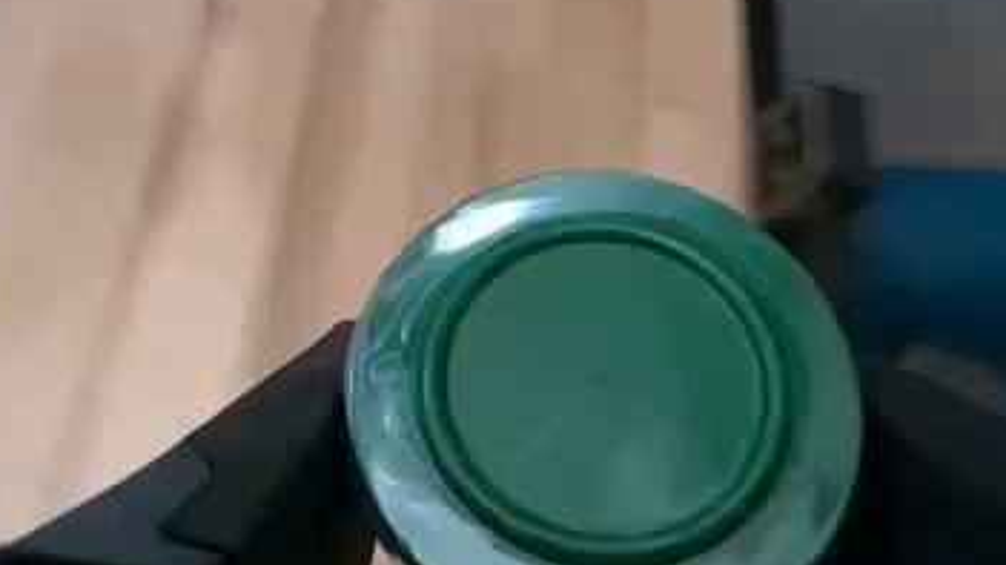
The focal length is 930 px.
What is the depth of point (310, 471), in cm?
7.3
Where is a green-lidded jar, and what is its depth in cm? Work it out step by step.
Position in the image: (606, 397)
Opposite edges: (353, 440), (858, 440)
Apparent span = 858 - 353 = 505 px
Physical span ≈ 4.3 cm
Depth = focal length * physical span / apparent span = 930 * 4.3 / 505 = 7.9 cm
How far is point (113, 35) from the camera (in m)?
0.360
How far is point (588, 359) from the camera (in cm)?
8.3
